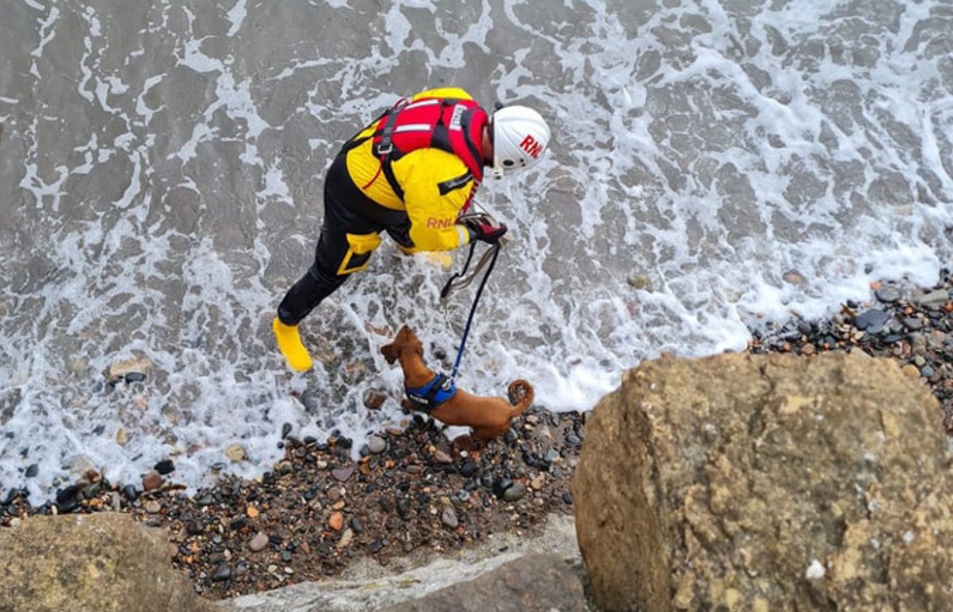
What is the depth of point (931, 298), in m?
6.840
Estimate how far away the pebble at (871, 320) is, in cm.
671.5
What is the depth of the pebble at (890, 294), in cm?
688.3
